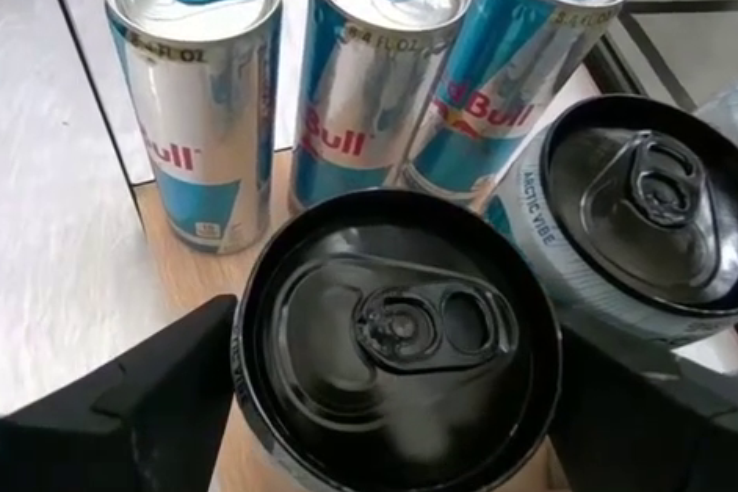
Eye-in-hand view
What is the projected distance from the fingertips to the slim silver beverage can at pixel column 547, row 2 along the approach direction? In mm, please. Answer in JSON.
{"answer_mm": 92}
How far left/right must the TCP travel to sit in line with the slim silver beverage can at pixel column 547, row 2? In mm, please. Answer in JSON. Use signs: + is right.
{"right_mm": 62}
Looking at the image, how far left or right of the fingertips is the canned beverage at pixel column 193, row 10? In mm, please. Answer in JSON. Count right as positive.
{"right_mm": -50}
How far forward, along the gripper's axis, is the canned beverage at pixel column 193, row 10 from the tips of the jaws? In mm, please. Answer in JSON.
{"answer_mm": 65}
